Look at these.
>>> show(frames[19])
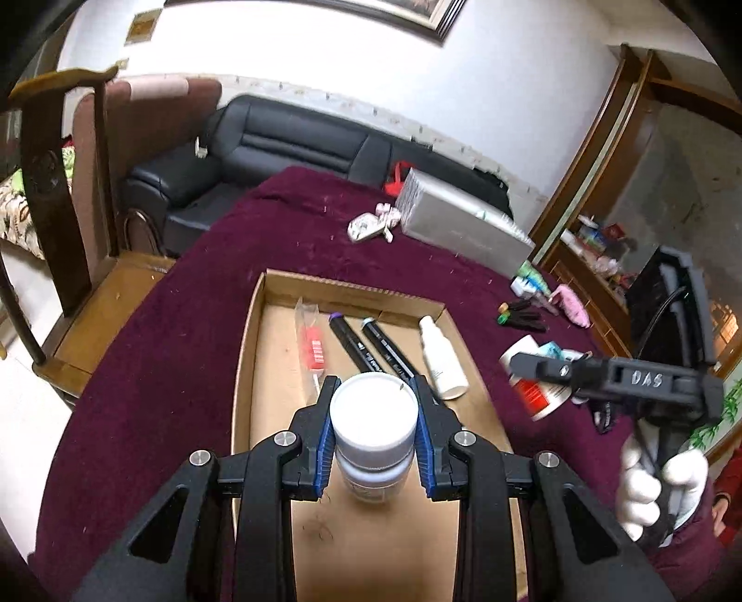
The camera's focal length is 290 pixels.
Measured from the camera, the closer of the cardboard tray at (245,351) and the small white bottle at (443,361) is the cardboard tray.
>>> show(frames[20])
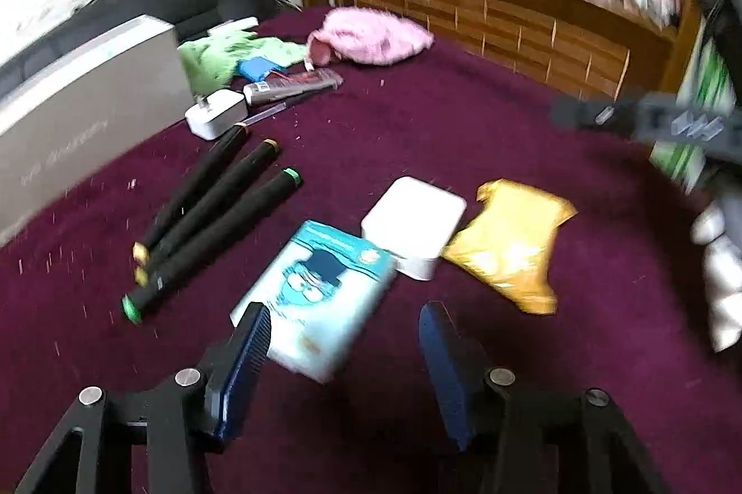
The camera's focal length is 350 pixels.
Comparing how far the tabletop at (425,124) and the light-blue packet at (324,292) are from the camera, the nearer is the light-blue packet.
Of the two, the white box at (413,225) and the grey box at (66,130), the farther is the grey box.
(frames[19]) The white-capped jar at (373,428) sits 8.7 centimeters from the camera.
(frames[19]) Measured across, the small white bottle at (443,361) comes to 3.1 centimeters.
